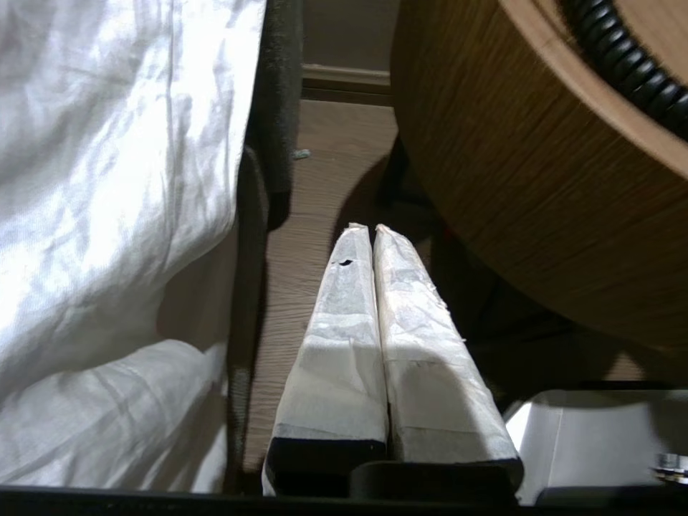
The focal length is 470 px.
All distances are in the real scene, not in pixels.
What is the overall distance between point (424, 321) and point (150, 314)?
0.142 m

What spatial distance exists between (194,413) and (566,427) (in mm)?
397

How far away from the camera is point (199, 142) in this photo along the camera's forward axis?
0.198 metres

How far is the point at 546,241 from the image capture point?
25.5cm

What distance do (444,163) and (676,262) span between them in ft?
0.440

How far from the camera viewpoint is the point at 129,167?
167 mm

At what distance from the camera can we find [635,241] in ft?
0.695

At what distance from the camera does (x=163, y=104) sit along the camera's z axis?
0.599 ft

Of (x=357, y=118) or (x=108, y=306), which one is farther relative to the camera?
(x=357, y=118)

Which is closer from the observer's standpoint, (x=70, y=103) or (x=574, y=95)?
(x=70, y=103)

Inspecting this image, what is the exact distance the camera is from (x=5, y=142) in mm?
130

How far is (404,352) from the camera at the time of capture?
87 mm

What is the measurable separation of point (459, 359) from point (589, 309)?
24.0cm

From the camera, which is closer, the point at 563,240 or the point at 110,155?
the point at 110,155

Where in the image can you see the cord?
[655,93]

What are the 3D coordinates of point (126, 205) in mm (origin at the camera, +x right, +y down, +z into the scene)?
(-77, -18, 162)

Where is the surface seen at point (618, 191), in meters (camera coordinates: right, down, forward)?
(0.113, -0.027, 0.195)

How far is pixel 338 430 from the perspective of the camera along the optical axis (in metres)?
0.073
